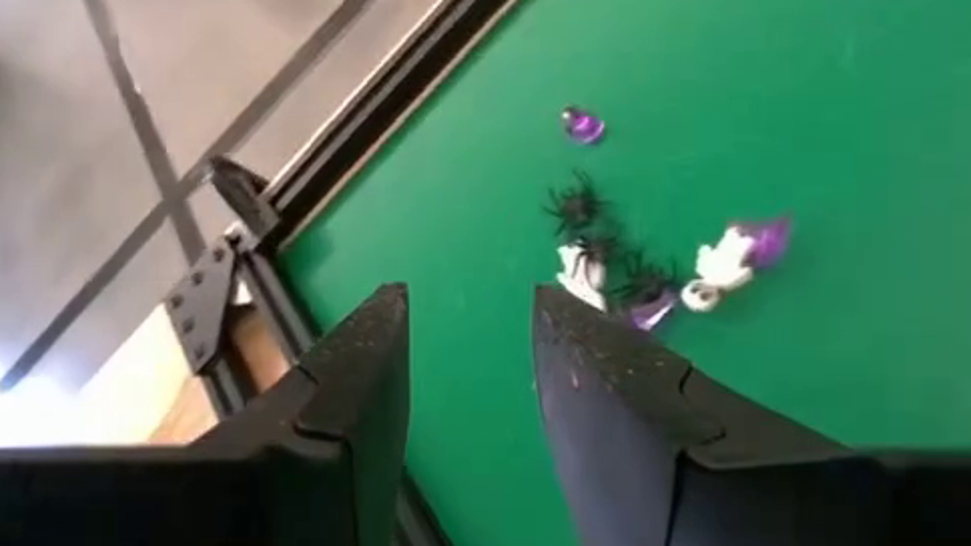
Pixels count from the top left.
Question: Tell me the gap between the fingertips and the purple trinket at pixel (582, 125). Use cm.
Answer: 22.5 cm from the fingertips.

